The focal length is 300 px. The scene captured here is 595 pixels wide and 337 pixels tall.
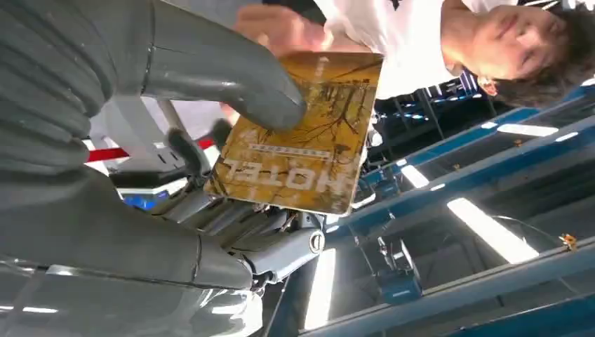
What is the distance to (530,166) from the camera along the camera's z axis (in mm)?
3625

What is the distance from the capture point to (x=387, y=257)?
208.2 cm

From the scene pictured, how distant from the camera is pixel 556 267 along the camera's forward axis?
1948 millimetres

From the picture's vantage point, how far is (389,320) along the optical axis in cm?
222.3

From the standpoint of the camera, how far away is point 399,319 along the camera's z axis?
7.239 feet

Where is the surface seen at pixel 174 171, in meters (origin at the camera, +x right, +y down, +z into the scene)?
(-0.530, 0.004, 1.299)

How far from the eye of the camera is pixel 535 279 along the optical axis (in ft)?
6.515

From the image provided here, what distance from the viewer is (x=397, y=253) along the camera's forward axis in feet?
6.778

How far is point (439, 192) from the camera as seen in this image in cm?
385.1

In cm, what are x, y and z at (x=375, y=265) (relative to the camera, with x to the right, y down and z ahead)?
(54.1, 66.2, 211.1)

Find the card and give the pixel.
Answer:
(302, 137)
